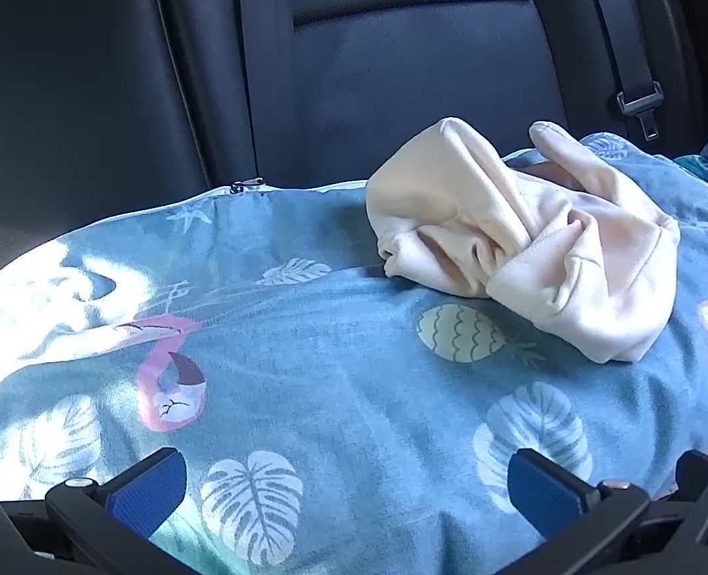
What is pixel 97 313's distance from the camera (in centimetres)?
27.2

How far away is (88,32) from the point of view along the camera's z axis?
30.0cm

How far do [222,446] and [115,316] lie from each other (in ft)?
0.442

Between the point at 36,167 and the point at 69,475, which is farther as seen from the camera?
the point at 36,167

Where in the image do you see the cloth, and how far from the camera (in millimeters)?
(527, 243), 246 millimeters

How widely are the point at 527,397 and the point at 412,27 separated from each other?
1.193 feet

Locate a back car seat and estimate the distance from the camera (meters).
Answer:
(45, 90), 0.300 meters

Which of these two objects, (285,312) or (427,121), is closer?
(285,312)

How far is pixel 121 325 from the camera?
0.239 m

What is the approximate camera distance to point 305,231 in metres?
0.340

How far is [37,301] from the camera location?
0.293 m

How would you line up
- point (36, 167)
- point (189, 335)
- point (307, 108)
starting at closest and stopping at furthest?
point (189, 335) → point (36, 167) → point (307, 108)

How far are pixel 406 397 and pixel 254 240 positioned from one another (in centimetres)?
17.1

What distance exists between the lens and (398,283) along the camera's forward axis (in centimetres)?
26.9

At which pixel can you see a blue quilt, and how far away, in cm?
(319, 377), 21.5 cm

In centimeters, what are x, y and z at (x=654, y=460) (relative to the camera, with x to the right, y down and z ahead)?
(15.1, 8.3, 20.4)

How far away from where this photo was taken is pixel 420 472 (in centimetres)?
18.5

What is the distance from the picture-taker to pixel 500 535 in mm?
173

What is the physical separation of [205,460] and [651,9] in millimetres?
622

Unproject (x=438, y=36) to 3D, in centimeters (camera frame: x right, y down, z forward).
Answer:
(8.1, -24.5, 43.4)
